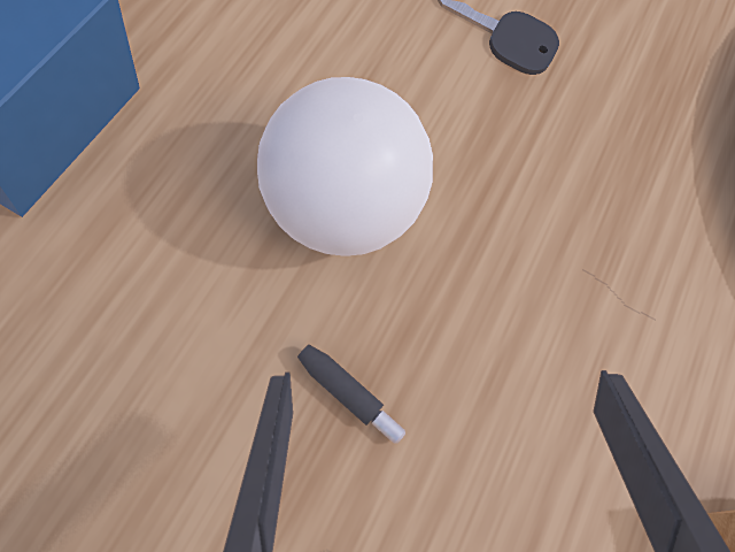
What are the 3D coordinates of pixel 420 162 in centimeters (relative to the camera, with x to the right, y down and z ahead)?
(1.6, -3.4, 20.3)

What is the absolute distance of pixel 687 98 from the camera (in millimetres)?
291

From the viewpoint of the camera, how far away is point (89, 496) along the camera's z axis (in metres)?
0.198

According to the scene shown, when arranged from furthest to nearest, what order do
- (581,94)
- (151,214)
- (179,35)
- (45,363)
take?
1. (581,94)
2. (179,35)
3. (151,214)
4. (45,363)

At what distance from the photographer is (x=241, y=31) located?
0.267 meters

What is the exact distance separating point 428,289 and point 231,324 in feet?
0.229

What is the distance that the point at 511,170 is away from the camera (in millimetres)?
263

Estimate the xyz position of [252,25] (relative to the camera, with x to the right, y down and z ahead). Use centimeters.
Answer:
(-4.6, -9.9, 26.8)

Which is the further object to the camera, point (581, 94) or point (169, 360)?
point (581, 94)

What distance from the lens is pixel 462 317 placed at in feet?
0.779

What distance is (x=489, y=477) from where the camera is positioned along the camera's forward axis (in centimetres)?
21.9

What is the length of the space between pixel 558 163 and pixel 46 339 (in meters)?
0.197

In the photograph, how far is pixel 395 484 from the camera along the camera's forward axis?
21.3cm

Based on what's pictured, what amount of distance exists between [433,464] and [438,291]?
0.060 metres

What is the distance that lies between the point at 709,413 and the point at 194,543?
0.180 metres

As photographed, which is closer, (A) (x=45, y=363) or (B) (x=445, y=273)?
(A) (x=45, y=363)

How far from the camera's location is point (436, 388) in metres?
0.227
